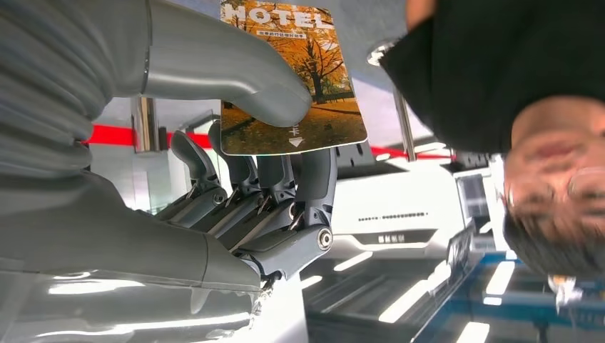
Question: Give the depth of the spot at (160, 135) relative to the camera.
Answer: 31.5in.

